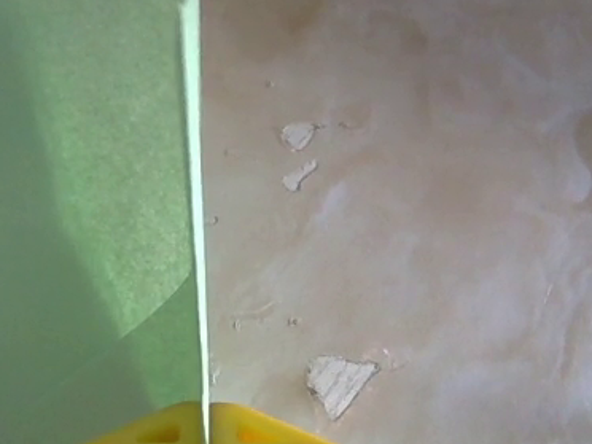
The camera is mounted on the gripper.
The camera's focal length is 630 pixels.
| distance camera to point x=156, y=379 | 117 millimeters |
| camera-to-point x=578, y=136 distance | 188 millimeters |
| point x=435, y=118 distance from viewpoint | 168 millimeters |
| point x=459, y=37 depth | 178 millimeters |
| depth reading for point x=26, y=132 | 117 millimeters |
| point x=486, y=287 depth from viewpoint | 163 millimeters |
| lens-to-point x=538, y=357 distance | 165 millimeters |
